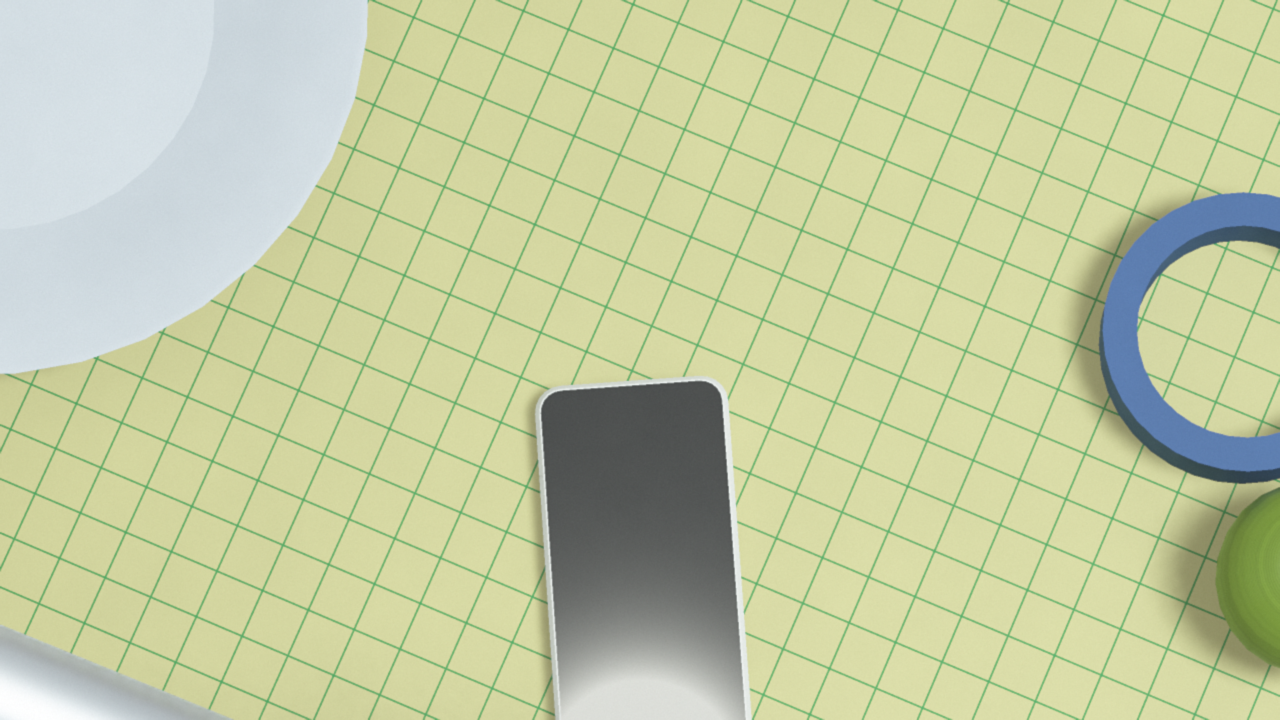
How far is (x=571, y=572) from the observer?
200.0 cm

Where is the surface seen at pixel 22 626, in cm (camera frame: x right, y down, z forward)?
(-21.8, 9.4, 200.8)

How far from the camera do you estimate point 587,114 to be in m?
2.042

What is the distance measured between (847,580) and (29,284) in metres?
0.309

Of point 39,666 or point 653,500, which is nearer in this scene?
point 39,666

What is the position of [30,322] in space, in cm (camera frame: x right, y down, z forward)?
(-21.6, -1.3, 201.3)

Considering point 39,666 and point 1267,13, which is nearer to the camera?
point 39,666

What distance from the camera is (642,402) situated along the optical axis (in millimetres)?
2012

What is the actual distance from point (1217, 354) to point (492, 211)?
263 millimetres

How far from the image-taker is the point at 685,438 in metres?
2.009

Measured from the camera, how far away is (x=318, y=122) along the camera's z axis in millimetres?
2022

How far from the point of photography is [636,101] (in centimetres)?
204.3

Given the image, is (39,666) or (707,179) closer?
(39,666)

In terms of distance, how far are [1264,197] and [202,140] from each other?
378mm

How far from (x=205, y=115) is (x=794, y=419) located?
0.238 metres

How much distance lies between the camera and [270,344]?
6.651 ft

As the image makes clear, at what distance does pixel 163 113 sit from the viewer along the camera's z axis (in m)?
2.041

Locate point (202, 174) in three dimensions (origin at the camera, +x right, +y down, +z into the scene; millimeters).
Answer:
(-156, -66, 2031)

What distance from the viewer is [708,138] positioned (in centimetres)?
204.0

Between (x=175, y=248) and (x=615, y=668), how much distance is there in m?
0.217

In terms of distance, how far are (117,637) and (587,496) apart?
173 millimetres
